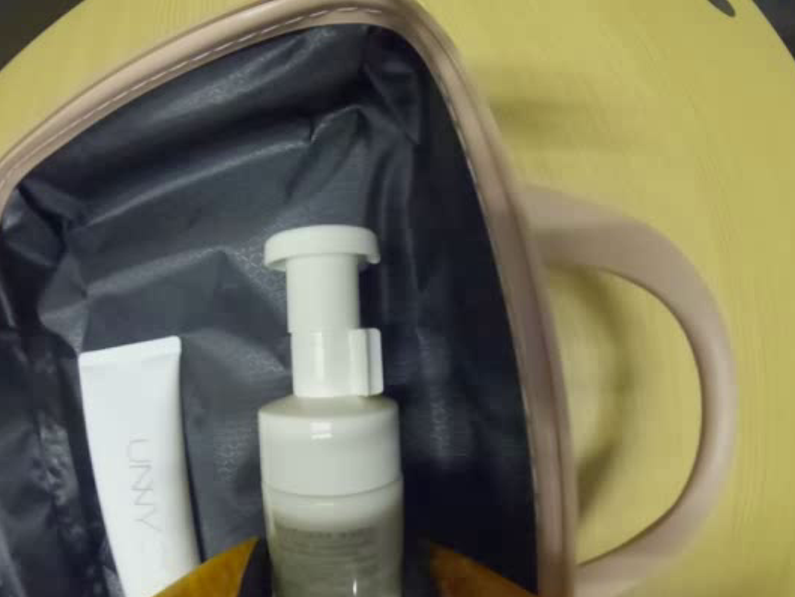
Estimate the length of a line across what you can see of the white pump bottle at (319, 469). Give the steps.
True span ~ 3.4 cm
Endpoints: (260, 473), (402, 465)
Apparent span = sqrt((402 - 260)**2 + (473 - 465)**2) = 142 px
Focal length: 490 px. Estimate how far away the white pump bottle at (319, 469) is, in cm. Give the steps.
Depth = focal length * true span / apparent span = 490 * 3.4 / 142 = 11.7 cm
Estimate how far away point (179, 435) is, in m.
0.207
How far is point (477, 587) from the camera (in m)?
0.100
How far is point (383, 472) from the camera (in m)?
0.113
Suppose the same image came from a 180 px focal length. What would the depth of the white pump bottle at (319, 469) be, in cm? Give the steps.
Depth = focal length * true span / apparent span = 180 * 3.4 / 142 = 4.3 cm
